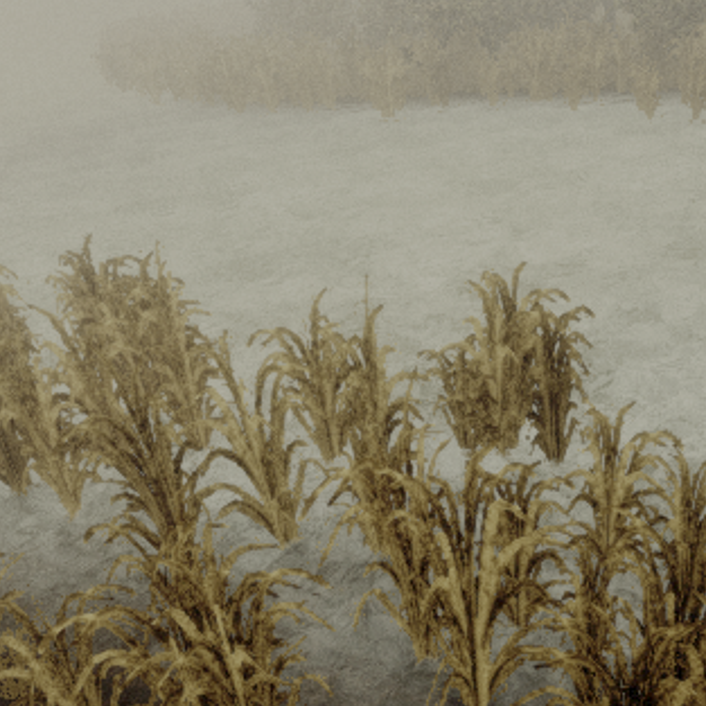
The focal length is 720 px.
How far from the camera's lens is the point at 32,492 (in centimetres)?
762

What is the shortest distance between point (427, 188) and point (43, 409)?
388 inches

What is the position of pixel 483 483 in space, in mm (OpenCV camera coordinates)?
(747, 728, 3973)

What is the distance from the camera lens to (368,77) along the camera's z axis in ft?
68.2

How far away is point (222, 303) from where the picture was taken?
36.6 ft

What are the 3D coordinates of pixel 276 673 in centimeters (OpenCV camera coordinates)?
(-39, 175, 405)

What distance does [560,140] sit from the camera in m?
16.2

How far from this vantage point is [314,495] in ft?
13.0

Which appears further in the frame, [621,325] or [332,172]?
[332,172]

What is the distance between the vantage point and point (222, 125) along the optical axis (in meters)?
22.4

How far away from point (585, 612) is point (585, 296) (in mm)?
5981

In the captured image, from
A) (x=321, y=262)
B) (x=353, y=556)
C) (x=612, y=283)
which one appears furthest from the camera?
(x=321, y=262)

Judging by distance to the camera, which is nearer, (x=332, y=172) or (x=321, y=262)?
(x=321, y=262)

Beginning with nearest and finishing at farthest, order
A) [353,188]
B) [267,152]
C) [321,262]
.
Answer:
[321,262], [353,188], [267,152]

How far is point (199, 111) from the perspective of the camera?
24.8 m

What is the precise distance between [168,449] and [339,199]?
32.9 feet

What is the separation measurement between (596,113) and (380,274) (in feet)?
32.9

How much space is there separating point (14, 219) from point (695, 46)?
16.1 meters

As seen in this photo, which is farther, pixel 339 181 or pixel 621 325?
pixel 339 181

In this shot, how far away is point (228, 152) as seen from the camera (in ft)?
63.7

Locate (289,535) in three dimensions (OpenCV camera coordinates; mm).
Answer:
(-490, 1528, 6192)

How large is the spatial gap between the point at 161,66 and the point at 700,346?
23.8 meters

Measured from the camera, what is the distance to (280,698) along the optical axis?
430cm
